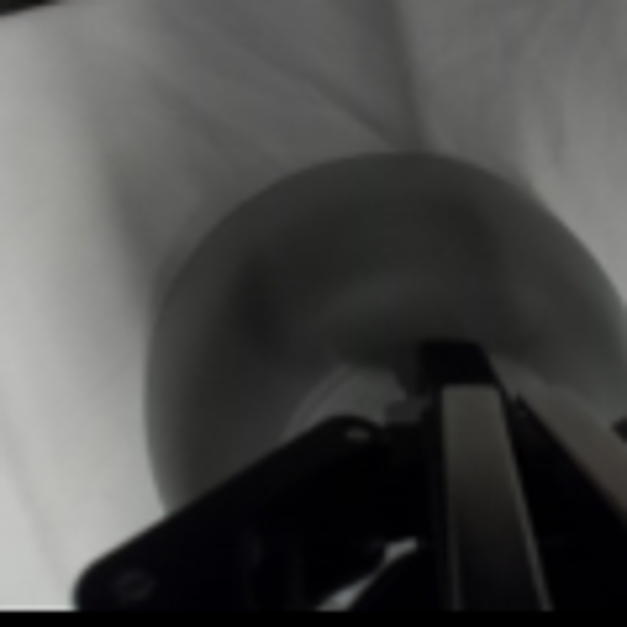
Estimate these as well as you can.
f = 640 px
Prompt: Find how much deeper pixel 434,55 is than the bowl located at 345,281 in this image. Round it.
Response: 3 cm.

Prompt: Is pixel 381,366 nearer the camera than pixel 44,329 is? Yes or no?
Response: Yes.

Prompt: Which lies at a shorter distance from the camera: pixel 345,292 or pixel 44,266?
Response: Pixel 345,292.

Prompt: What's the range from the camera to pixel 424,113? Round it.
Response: 21 cm.

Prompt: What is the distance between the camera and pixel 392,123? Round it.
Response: 21 cm.

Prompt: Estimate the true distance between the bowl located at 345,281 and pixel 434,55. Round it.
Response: 9 cm.

